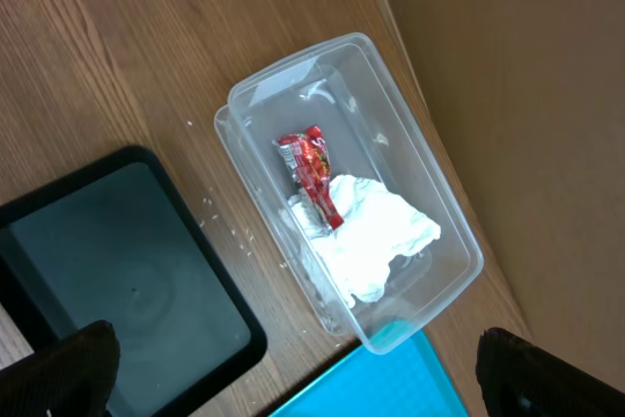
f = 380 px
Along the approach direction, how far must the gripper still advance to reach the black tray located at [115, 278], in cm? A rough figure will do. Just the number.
26
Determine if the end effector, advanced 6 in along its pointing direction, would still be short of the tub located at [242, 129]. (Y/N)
Y
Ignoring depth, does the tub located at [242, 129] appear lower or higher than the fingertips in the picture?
higher
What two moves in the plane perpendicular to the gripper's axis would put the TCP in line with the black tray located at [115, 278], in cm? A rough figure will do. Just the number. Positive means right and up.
[-20, -17]
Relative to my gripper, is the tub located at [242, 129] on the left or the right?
left
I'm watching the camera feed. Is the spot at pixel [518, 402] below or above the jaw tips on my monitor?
below
